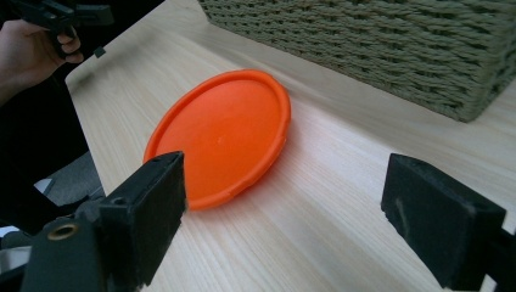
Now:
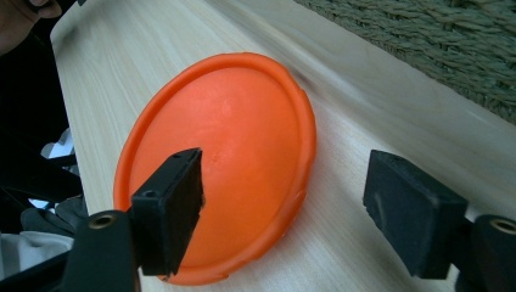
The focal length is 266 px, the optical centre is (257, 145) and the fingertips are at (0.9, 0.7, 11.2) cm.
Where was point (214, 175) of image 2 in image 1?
[218, 150]
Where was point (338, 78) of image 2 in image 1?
[306, 86]
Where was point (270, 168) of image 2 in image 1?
[261, 137]
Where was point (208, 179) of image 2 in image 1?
[214, 153]
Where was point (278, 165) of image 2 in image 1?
[268, 134]
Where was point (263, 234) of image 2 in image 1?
[254, 167]
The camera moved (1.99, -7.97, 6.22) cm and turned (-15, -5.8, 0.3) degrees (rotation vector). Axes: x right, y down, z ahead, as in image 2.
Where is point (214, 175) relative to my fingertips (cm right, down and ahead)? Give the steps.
Same point in image 1: (218, 150)
Lens distortion: small
Without the rotation = (218, 150) rotated by (15, 5.8, -0.3) degrees = (244, 79)
Shift in y = 79 - 175 = -96 px
Pixels from centre = 79 - 145 = -66 px
Depth = (focal length * move down - pixels from centre * move ahead) / shift = (266 * (-7.97) - (-66) * 6.22) / (-96) = (-2120.02 - (-410.52)) / (-96) = -1709.5 / (-96) = 17.8 cm
Right of the camera = (x - centre x) * depth / focal length = (214 - 257) * 17.8 / 266 = -2.9 cm
Down from the camera = (y - centre y) * depth / focal length = (175 - 145) * 17.8 / 266 = 2.0 cm
From the fingertips = (right, down, depth) - fingertips = (-2.9, 2.0, 17.8) - (0.9, 0.7, 11.2) = (-3.8, 1.3, 6.6) cm
Would the fingertips close on that exact spot? no
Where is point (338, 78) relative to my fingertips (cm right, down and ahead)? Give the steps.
Same point in image 1: (306, 86)
Lens distortion: small
Without the rotation = (306, 86) rotated by (15, 5.8, -0.3) degrees = (341, 3)
Shift in y = 3 - 78 = -75 px
Pixels from centre = 3 - 145 = -142 px
Depth = (focal length * move down - pixels from centre * move ahead) / shift = (266 * (-7.97) - (-142) * 6.22) / (-75) = (-2120.02 - (-883.24)) / (-75) = -1236.78 / (-75) = 16.5 cm
Right of the camera = (x - centre x) * depth / focal length = (338 - 257) * 16.5 / 266 = 5.0 cm
Down from the camera = (y - centre y) * depth / focal length = (78 - 145) * 16.5 / 266 = -4.2 cm
From the fingertips = (right, down, depth) - fingertips = (5.0, -4.2, 16.5) - (0.9, 0.7, 11.2) = (4.1, -4.9, 5.3) cm
Would the fingertips close on that exact spot? no
